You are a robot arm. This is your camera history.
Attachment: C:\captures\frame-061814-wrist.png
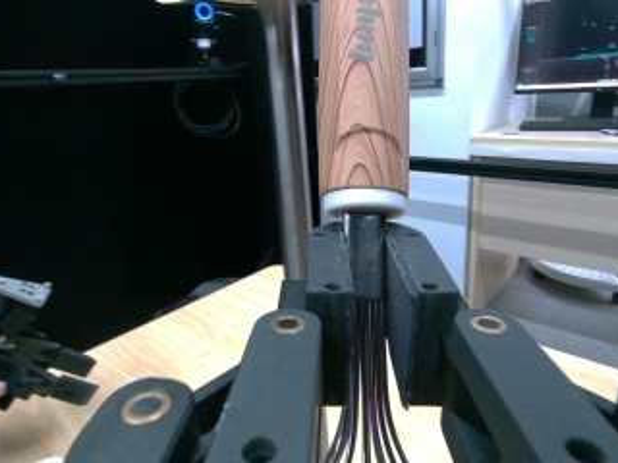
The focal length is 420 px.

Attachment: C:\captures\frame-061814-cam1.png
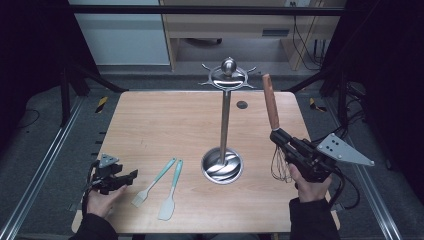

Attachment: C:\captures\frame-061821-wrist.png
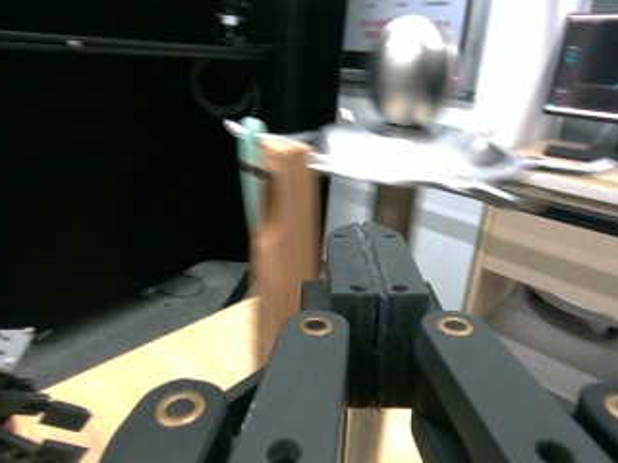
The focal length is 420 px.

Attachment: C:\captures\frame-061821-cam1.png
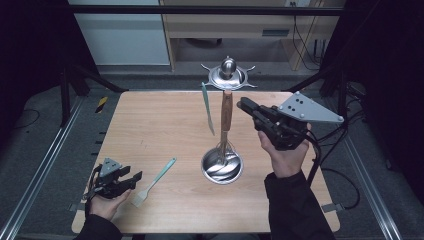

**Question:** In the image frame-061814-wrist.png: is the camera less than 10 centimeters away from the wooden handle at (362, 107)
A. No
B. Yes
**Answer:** A.

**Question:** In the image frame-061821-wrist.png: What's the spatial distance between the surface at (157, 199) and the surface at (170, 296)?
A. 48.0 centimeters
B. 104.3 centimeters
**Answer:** A.

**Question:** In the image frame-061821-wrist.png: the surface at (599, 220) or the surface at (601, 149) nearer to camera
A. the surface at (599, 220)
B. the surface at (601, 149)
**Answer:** A.

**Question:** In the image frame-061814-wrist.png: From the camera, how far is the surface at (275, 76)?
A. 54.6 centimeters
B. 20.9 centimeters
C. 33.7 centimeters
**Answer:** B.

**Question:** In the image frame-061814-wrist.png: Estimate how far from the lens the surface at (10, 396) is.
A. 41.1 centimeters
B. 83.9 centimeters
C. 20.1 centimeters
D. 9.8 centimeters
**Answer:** A.

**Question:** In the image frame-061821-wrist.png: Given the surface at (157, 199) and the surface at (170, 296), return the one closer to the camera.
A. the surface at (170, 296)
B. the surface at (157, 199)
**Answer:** B.

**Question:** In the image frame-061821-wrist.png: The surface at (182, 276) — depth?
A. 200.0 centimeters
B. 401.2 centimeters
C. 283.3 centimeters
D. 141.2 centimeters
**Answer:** A.

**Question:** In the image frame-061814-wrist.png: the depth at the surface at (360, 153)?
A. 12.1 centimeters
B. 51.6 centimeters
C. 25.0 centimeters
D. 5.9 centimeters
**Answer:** A.

